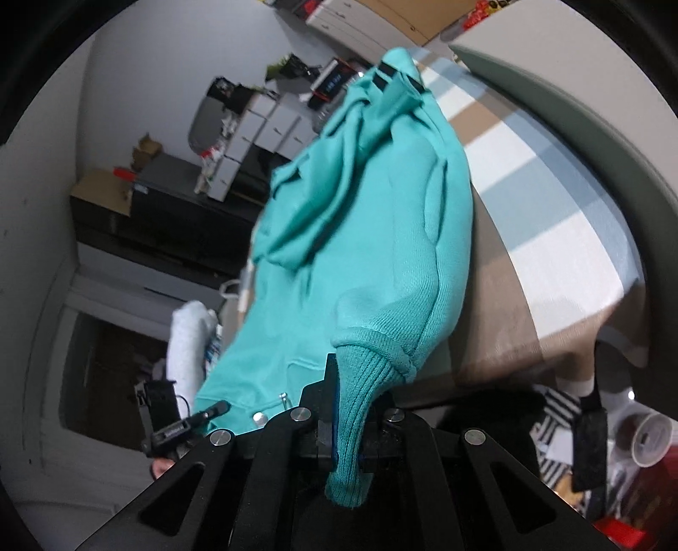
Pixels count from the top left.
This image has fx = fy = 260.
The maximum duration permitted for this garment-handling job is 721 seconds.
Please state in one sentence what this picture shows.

The picture shows a black gripper holding part of a teal garment that is spread over a checked cloth surface in a cluttered room.

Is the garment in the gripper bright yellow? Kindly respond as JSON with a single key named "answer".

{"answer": "no"}

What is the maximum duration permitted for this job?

The maximum permitted duration is 721 seconds.

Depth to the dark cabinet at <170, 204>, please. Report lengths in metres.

1.58 m

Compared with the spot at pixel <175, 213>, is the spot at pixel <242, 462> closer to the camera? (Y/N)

Y

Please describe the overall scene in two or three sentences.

A teal garment lies across a surface covered with a cloth checked in white, brown and blue-grey, and a black gripper in the foreground grasps one end of it. The view is tilted, with pale walls, dark furniture and white drawers visible in the background. Assorted items are scattered around the room, including a rolled white object on the left and a clear plastic container at the lower right.

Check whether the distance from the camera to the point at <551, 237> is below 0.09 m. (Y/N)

N

